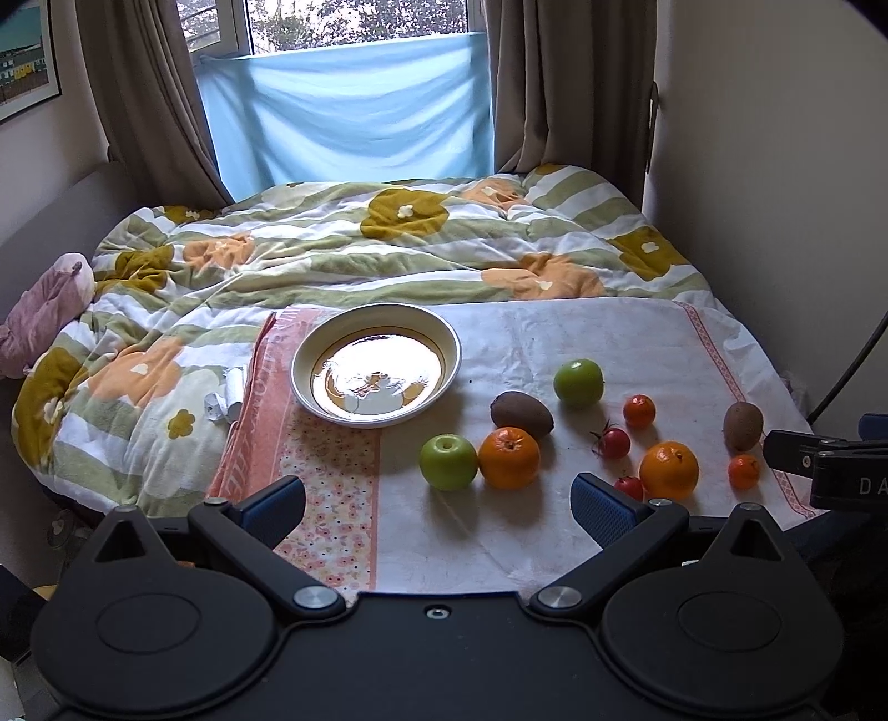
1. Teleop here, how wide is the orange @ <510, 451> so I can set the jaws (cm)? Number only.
5.7
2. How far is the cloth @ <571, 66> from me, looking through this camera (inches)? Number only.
40.0
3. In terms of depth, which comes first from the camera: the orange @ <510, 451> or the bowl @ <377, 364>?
orange
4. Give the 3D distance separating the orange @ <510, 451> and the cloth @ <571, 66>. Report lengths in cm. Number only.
134.9
